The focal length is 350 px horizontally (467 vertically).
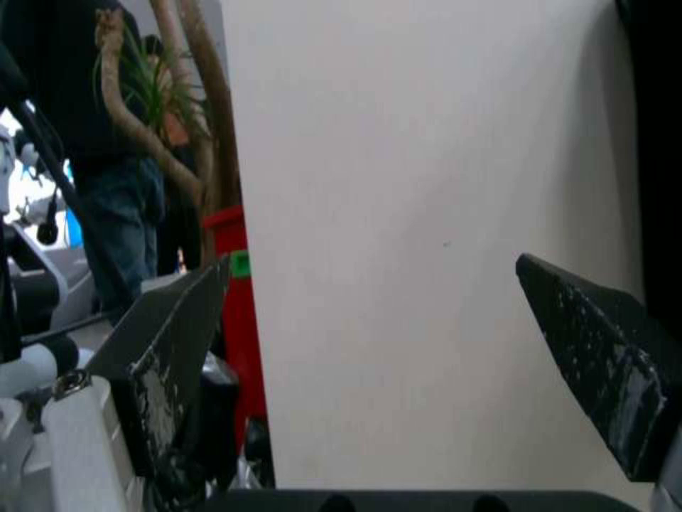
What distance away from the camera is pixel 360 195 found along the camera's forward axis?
44.9 cm

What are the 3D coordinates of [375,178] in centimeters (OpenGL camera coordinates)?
(4.5, 7.4, -44.1)

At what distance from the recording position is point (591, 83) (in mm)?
359

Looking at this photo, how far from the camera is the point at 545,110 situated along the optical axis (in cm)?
37.5

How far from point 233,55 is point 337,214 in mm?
230

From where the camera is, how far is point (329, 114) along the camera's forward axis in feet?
1.493

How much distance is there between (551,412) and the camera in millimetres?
394

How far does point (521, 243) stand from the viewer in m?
0.391

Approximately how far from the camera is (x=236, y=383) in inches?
26.21

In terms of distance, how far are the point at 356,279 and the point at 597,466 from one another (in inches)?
12.45

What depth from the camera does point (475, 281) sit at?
0.410 meters

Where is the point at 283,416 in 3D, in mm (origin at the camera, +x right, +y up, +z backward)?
(-83, -175, -506)

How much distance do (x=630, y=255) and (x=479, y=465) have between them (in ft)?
0.795

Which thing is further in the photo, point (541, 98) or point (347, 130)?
point (347, 130)

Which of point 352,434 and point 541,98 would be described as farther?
point 352,434

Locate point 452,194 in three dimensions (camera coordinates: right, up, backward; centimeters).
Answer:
(13.4, 5.5, -41.2)

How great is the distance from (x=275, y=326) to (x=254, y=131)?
0.210 metres

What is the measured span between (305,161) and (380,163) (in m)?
0.104

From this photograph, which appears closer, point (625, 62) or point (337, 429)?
point (625, 62)

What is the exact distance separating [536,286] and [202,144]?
0.903 meters

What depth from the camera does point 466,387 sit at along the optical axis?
1.382 ft
